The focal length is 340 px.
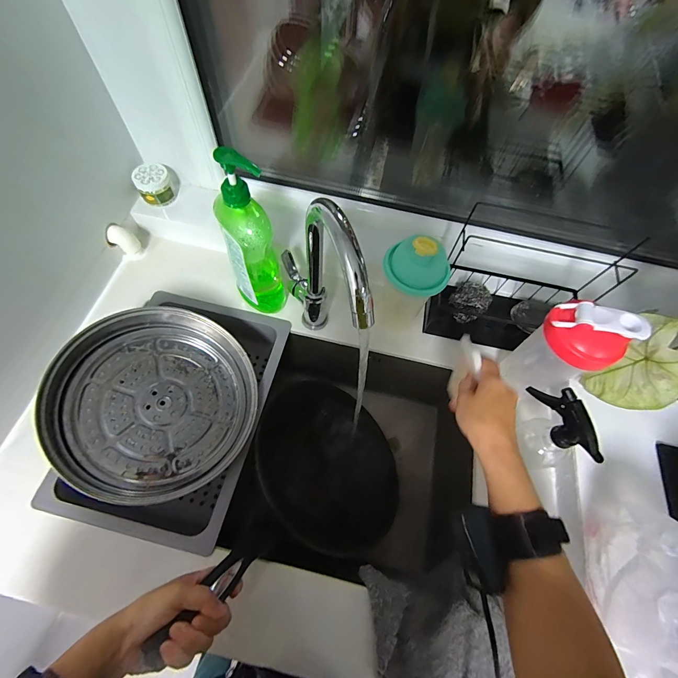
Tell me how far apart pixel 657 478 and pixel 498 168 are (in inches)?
25.50

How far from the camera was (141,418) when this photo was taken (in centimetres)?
50.1

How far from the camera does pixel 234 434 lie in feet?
1.781

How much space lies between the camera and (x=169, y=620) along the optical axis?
328 mm

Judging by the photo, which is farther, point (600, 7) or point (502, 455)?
point (600, 7)

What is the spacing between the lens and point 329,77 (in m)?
0.684

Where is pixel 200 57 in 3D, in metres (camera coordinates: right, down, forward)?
(-0.209, -0.425, 0.506)

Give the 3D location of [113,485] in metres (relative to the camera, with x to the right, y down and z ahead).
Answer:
(-0.310, 0.201, 0.461)

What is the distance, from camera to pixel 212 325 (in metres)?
0.542

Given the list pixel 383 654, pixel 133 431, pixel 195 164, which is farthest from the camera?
pixel 195 164

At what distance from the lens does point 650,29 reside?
73.9 centimetres

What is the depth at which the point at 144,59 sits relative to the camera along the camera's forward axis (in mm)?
509

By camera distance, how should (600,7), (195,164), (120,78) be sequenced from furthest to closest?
(600,7), (195,164), (120,78)

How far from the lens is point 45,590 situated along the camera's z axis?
1.505 ft

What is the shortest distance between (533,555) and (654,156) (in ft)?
2.717

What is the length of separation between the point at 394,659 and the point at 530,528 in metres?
0.273

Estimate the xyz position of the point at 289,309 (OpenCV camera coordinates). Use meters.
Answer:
(-0.094, -0.056, 0.639)

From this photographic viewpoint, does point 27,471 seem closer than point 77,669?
No

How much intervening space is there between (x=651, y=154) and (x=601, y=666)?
0.871 m

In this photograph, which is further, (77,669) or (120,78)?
(120,78)

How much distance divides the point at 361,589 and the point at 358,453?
0.814 ft

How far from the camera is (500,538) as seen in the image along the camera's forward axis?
30.8cm

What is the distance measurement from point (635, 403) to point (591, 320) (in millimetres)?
148
